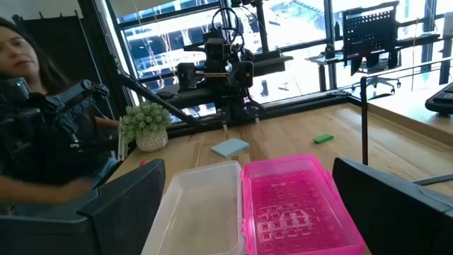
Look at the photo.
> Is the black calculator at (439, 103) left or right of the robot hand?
right
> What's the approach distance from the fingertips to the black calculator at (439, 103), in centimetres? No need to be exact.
12 centimetres
